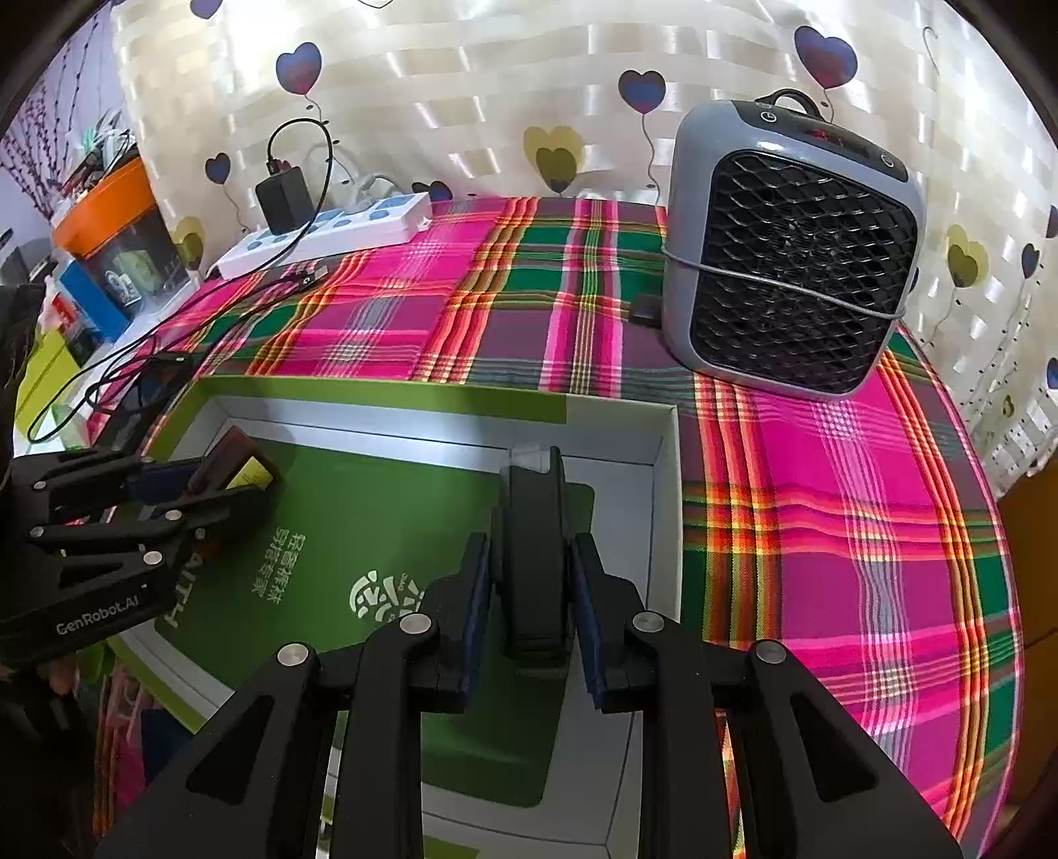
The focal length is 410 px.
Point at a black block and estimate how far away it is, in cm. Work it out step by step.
Location: (532, 550)
Endpoints: (502, 556), (567, 557)
Apparent span = sqrt((567 - 502)^2 + (557 - 556)^2) = 65 px
True span: about 1.7 cm
Distance from the camera = focal length * true span / apparent span = 410 * 1.7 / 65 = 10.7 cm
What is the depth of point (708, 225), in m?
0.13
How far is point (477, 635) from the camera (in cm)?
8.1
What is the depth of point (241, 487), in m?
0.13
